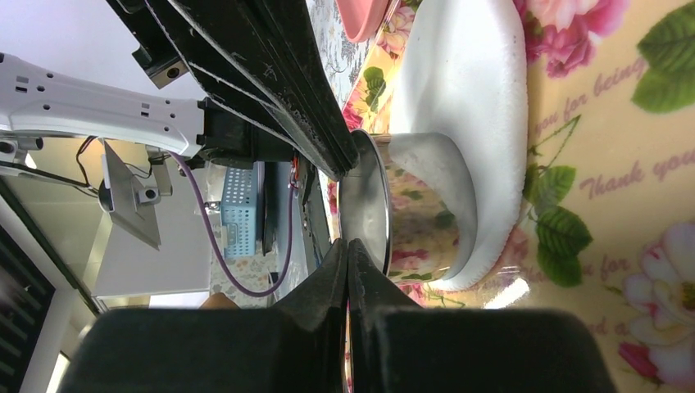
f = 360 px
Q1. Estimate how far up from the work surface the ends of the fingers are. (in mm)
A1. around 44 millimeters

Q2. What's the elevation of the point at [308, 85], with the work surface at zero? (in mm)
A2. around 63 millimeters

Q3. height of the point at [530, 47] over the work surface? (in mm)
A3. around 0 millimeters

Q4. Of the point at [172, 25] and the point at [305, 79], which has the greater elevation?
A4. the point at [172, 25]

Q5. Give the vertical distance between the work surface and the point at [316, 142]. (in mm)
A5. around 59 millimeters

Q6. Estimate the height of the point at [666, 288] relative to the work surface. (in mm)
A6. around 0 millimeters

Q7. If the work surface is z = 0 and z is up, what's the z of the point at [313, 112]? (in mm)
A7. around 61 millimeters

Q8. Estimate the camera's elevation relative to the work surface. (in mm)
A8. around 88 millimeters

